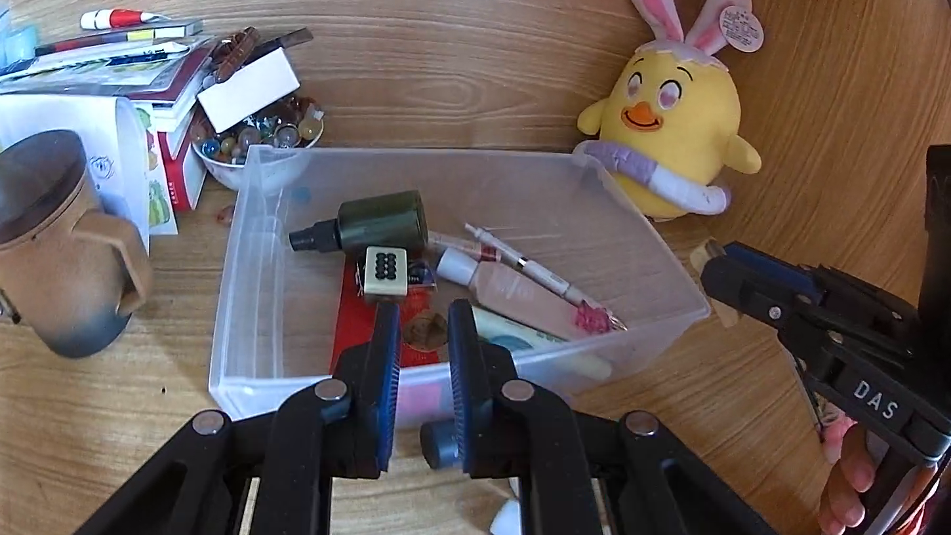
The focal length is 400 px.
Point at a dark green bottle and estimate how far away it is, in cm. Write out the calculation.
Position in the image: (384, 221)
Endpoints: (352, 201), (362, 256)
Apparent span = √((362 − 352)² + (256 − 201)²) = 56 px
True span ≈ 3.6 cm
Distance = focal length × true span / apparent span = 400 × 3.6 / 56 = 25.7 cm
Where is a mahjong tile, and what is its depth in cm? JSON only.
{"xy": [385, 272], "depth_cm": 23.2}
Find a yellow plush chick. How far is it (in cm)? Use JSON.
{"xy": [669, 129], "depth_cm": 30.7}
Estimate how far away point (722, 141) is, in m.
0.290
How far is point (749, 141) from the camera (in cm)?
32.0
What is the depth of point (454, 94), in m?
0.389
